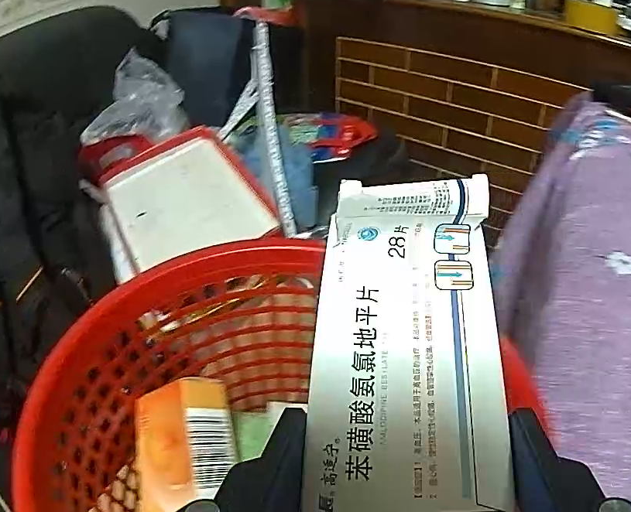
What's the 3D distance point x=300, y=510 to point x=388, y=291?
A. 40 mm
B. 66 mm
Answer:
B.
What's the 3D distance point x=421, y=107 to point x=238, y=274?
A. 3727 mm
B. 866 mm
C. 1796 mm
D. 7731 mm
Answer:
B.
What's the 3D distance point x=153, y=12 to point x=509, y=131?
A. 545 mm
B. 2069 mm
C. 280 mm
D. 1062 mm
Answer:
D.
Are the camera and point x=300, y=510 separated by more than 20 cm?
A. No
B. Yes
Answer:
A.
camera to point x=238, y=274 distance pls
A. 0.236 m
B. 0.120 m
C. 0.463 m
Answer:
A.
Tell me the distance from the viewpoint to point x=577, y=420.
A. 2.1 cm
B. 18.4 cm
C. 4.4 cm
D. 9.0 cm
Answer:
B.
